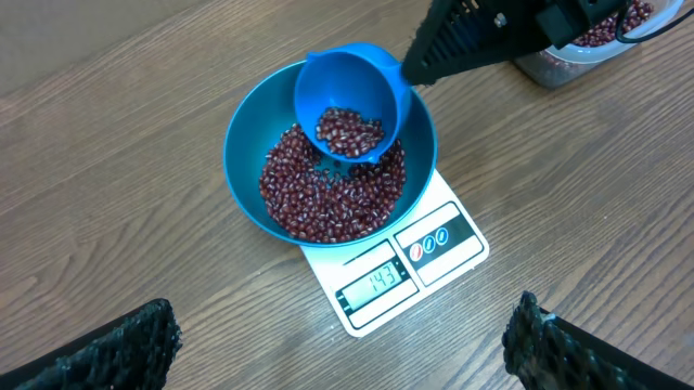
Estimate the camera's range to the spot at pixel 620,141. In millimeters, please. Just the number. 372
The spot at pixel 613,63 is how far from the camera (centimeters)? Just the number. 40.7
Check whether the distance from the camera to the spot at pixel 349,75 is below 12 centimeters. no
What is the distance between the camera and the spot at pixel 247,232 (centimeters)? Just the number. 36.0
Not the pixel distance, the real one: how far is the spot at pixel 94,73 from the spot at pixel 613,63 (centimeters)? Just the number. 63.5
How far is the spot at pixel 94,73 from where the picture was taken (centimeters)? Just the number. 44.7
